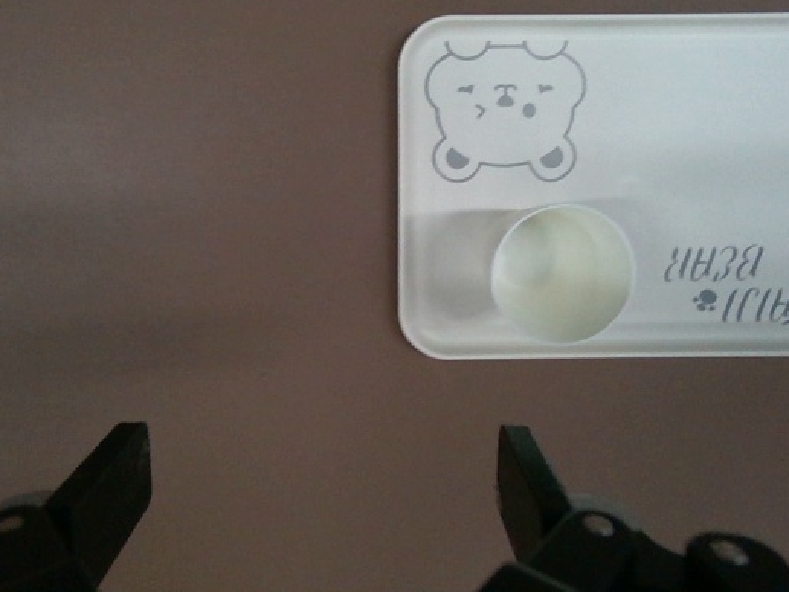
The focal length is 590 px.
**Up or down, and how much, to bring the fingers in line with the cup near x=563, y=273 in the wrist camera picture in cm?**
1.4 cm up

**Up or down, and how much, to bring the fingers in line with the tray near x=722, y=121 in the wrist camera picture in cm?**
11.5 cm up

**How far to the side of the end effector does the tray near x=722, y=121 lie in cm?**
24.6 cm right

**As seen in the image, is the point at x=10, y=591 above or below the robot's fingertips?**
below

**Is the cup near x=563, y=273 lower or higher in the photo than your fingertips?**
higher

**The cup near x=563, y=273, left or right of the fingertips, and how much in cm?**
14.5 cm right

